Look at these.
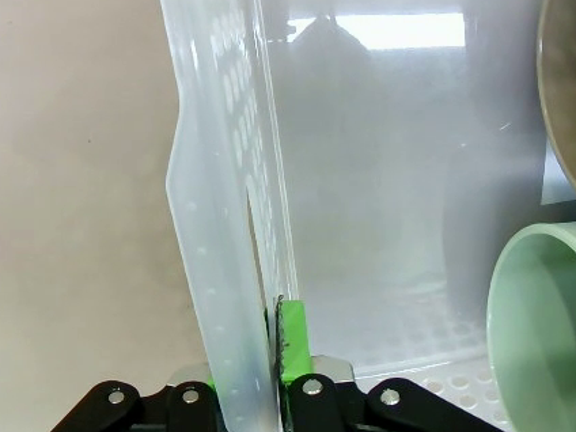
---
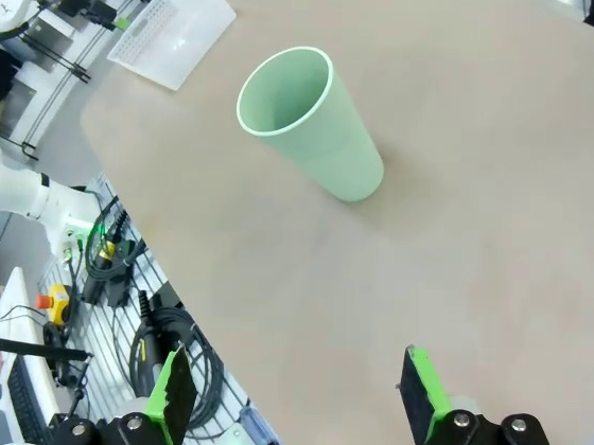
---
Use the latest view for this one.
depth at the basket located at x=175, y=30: 768 millimeters
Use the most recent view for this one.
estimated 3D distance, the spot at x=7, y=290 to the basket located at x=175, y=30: 978 millimeters
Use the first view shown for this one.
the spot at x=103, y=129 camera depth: 163 millimeters
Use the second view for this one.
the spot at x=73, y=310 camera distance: 804 millimeters
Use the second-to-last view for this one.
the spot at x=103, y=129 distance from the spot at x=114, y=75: 20 millimeters
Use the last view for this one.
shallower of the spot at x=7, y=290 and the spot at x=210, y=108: the spot at x=210, y=108
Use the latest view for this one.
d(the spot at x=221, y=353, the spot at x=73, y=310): 592 millimeters
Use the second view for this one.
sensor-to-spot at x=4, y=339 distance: 504 millimeters
